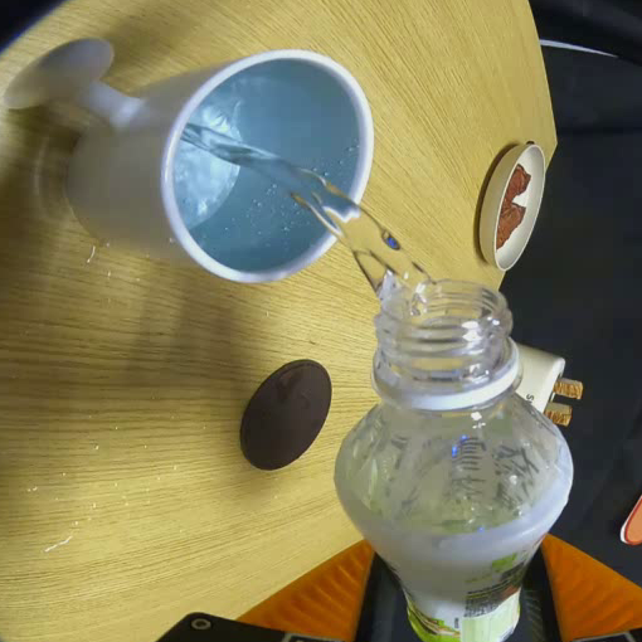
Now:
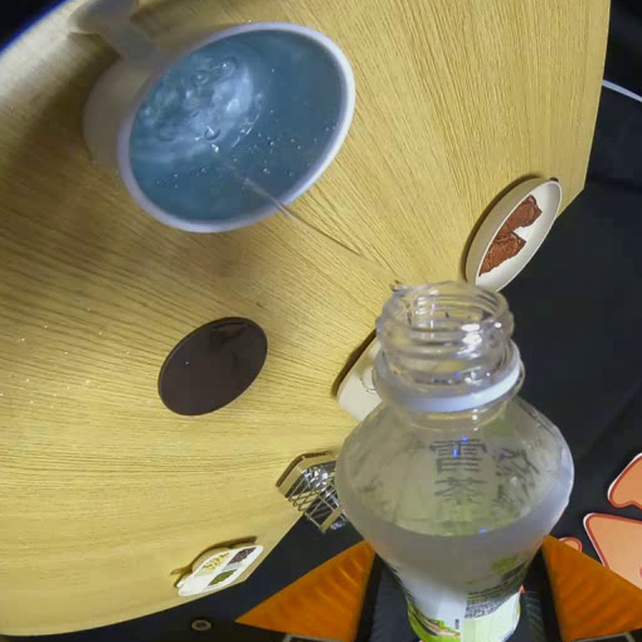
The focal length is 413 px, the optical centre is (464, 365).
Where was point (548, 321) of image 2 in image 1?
[571, 271]
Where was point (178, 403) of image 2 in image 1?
[264, 460]
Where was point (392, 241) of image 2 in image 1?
[409, 243]
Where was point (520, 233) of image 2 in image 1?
[518, 201]
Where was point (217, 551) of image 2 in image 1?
hidden
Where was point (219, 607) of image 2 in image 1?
hidden
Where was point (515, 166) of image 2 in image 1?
[493, 141]
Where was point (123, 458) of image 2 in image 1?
[232, 529]
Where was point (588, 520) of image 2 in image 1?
out of view
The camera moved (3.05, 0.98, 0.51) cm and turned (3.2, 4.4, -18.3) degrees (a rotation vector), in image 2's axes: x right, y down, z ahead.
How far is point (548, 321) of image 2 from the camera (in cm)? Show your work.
Match in image 1: (571, 271)
Lens distortion: too large to triangulate
Estimated depth ≈ 73.8 cm
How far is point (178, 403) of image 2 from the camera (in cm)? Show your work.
Match in image 1: (264, 460)
Lens distortion: too large to triangulate
Estimated depth ≈ 28.2 cm
